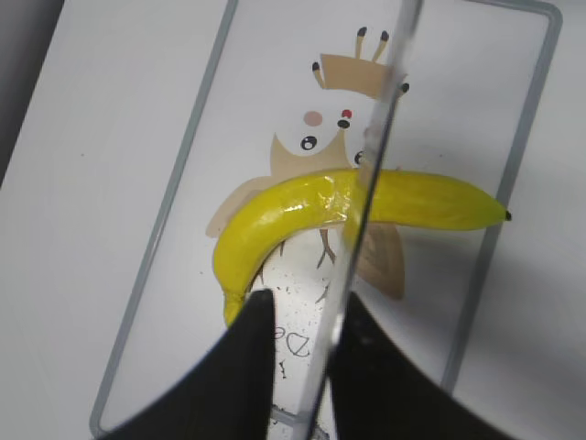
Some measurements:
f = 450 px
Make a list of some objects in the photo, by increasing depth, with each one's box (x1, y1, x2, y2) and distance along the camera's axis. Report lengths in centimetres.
yellow banana: [213, 170, 511, 324]; 27.5 cm
white tray: [91, 0, 561, 435]; 31.5 cm

